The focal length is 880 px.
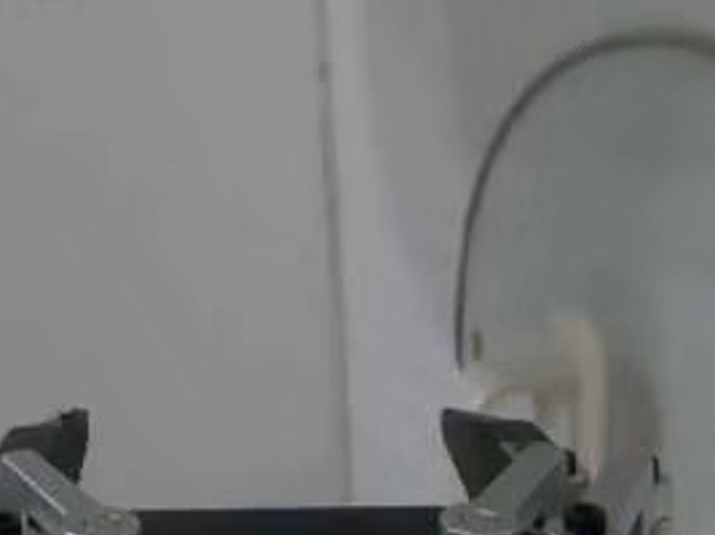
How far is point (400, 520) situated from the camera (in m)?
0.178

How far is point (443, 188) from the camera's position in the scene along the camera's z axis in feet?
1.530

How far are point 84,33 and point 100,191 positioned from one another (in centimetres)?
10.9

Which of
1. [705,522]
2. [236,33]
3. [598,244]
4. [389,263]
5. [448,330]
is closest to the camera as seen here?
[705,522]

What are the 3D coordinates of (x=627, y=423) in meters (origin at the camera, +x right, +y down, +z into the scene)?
(0.094, 0.055, 0.333)

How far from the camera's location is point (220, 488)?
2.172ft

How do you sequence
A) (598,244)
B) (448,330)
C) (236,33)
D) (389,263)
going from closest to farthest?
(598,244) → (448,330) → (389,263) → (236,33)

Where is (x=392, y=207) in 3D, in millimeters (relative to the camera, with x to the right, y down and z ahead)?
(19, -37, 539)

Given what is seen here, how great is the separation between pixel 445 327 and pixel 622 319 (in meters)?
0.159

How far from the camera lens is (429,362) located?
1.664 feet

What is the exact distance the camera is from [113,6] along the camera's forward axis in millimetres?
576

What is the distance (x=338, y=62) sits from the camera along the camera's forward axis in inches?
23.88

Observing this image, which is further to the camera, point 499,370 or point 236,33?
point 236,33

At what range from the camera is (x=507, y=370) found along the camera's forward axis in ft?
1.360

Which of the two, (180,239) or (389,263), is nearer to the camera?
(389,263)

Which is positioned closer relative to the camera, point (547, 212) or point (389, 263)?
point (547, 212)

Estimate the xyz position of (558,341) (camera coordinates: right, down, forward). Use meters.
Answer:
(0.079, 0.029, 0.373)

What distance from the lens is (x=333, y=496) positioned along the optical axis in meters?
0.692

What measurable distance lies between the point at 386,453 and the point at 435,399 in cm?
10.9

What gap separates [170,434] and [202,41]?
28.6cm

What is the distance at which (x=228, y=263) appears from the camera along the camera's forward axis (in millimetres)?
634

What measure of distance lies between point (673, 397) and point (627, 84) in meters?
0.104

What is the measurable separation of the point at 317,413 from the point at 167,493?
12.7 centimetres
